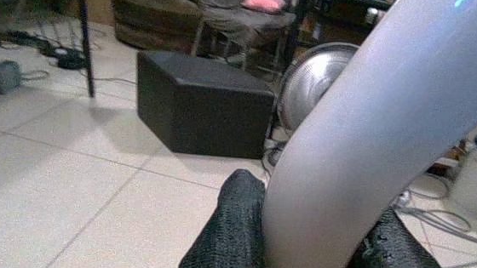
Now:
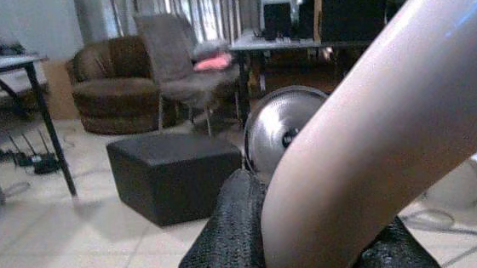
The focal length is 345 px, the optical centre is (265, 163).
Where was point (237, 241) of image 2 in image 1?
on the gripper
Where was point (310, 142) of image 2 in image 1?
moved
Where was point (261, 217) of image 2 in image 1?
on the gripper
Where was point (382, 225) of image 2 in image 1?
on the gripper
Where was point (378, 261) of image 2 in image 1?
on the gripper
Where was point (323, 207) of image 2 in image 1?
moved
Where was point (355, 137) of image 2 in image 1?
moved
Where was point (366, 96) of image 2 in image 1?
moved
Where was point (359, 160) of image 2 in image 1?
moved
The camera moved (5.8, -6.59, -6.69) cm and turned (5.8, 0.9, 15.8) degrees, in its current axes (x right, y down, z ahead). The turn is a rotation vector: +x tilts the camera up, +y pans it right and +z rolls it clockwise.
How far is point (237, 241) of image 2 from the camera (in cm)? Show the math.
In image 1: it moves with the camera, so can't triangulate
Depth ~ 6.3 cm
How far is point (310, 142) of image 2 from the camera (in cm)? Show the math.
In image 1: it moved, so can't triangulate
Depth ~ 6.1 cm
